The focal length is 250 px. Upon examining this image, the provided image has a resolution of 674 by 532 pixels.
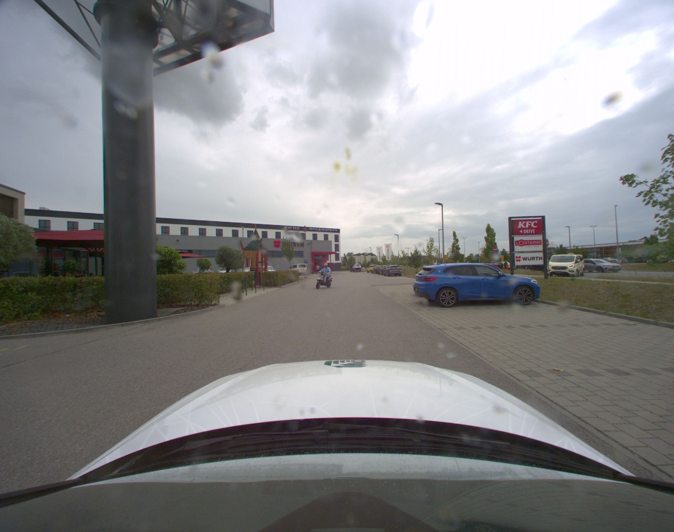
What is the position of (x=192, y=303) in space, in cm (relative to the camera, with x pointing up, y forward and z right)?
(-144, 933, -552)

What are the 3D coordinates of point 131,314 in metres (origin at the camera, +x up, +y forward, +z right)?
(-1.41, 7.24, -6.05)

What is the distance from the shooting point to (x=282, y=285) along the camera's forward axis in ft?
61.7

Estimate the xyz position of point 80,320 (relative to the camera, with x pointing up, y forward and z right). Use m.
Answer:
(-1.61, 7.40, -7.66)

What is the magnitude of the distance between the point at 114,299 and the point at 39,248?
3772 mm

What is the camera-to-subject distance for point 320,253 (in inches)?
2049

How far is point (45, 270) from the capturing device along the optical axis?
582 inches

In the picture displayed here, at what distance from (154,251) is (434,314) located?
8784mm

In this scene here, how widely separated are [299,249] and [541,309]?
4400 centimetres

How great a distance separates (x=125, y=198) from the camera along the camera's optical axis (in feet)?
23.8

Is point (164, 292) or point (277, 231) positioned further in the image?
point (277, 231)

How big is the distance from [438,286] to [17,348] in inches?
411

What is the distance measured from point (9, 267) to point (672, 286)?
2607 cm

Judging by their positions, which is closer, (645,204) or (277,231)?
(645,204)

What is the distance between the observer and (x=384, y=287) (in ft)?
54.9

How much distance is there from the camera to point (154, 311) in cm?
770

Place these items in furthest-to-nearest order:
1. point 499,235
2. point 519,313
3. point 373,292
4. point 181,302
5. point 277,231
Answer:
point 277,231 > point 499,235 > point 373,292 > point 181,302 > point 519,313

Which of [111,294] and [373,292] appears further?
[373,292]

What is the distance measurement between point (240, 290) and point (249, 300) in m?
4.50

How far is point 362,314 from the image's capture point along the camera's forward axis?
7.70 m

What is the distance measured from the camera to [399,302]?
33.1ft

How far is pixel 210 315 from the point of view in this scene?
7.69 m

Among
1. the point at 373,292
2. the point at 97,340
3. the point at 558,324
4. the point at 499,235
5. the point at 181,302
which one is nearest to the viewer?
the point at 97,340
